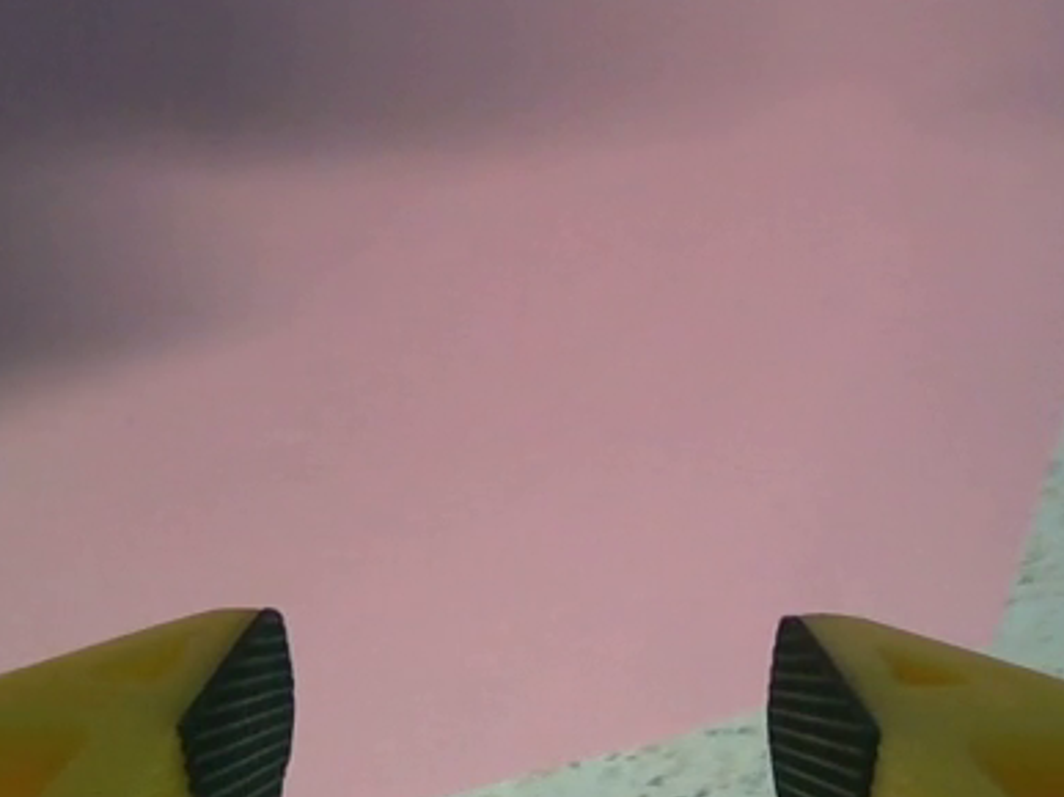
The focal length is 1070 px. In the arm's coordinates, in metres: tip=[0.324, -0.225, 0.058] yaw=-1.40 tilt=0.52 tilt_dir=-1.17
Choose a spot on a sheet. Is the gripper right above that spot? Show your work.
Sheet: pixel (463, 245)
Spot straight below the gripper: (347, 433)
Offset right in the image ≈ 0.016 m
Offset up in the image ≈ 0.023 m
Image right, in the arm's axes = (cos(yaw), sin(yaw)) = (cos(-1.40), sin(-1.40)) = (0.170, -0.985)
Image up, in the arm's axes = (-sin(yaw), cos(yaw)) = (0.985, 0.170)
Move = offset right × image right + offset up × image up = 0.016 × (0.170, -0.985) + 0.023 × (0.985, 0.170) = (0.025, -0.012) m
New position = tip + move = (0.324, -0.225) + (0.025, -0.012) = (0.349, -0.237) m
Distance to move = √(0.025² + (-0.012)²) = 0.028 m
Lined up (within 0.02 m)? 0.028 ≥ 0.02, so no
